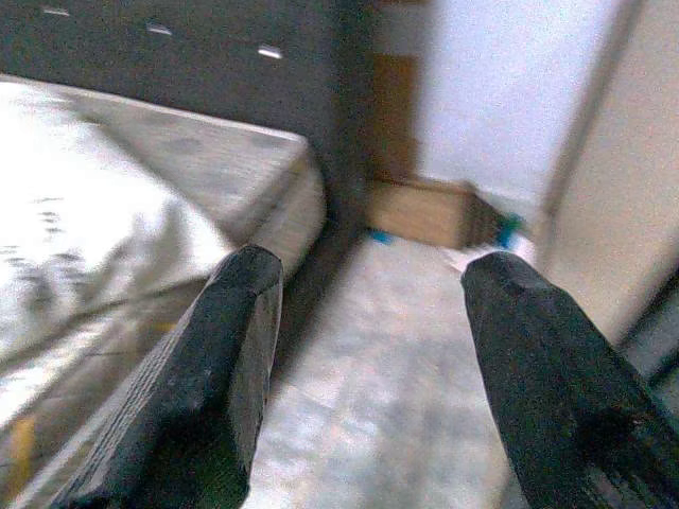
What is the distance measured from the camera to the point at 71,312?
1.790 ft

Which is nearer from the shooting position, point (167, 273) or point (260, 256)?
point (260, 256)

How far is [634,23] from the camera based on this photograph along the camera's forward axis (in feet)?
2.668

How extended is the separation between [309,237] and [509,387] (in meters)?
0.905

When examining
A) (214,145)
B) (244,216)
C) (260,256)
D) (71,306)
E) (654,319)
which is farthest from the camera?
(214,145)

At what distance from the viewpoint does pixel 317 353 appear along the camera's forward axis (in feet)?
3.334

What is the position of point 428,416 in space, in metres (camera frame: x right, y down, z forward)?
(0.185, 0.344, 0.901)

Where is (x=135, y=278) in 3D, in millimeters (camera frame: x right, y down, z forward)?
(-266, 37, 568)

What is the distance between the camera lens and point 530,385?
0.070m

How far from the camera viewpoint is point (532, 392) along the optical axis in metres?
0.070

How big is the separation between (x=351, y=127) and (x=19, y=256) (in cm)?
67.6

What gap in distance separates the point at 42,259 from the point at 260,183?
390mm

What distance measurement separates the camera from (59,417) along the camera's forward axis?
1.670 ft

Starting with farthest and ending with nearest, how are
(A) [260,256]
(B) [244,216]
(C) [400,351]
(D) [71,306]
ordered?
(C) [400,351]
(B) [244,216]
(D) [71,306]
(A) [260,256]

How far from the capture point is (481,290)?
0.095 meters

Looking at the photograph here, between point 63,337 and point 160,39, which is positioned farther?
point 160,39

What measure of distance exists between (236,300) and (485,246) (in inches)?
48.81

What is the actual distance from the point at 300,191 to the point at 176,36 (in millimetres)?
423

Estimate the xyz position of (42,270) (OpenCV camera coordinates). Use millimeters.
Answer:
(-340, 24, 499)

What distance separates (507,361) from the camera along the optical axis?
8.0 centimetres

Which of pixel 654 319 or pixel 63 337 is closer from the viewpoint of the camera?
pixel 654 319

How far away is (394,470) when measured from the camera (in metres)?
0.830

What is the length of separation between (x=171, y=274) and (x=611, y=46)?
102.9 centimetres
